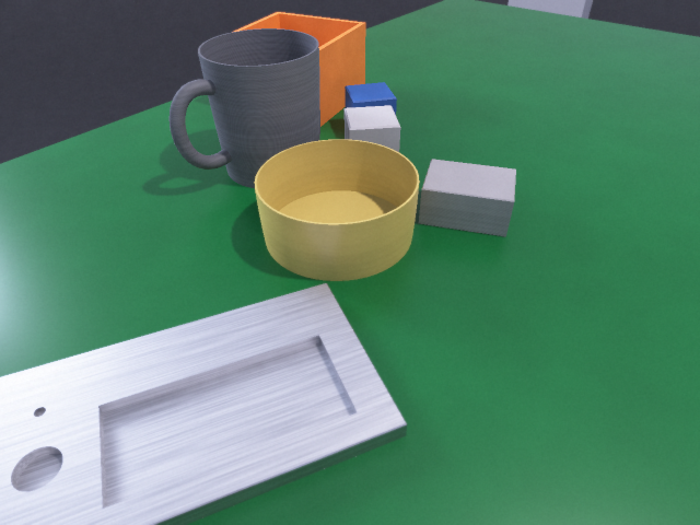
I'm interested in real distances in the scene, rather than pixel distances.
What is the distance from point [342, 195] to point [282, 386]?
About 17 centimetres
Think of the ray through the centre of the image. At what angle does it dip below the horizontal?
About 40°
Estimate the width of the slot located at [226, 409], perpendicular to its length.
About 5 centimetres
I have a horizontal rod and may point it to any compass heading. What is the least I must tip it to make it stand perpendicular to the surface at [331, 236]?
About 1°
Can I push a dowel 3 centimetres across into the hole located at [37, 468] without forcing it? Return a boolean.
False
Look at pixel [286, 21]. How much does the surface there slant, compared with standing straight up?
About 1°
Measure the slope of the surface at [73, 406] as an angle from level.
About 0°
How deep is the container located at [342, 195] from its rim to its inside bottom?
About 4 centimetres
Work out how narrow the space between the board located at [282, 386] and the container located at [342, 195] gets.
About 1 centimetre
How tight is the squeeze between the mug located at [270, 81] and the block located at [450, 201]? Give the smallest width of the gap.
About 9 centimetres
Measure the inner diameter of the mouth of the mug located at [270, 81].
About 8 centimetres
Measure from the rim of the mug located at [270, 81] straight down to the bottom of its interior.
About 9 centimetres
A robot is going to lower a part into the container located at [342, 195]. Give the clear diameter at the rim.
About 10 centimetres
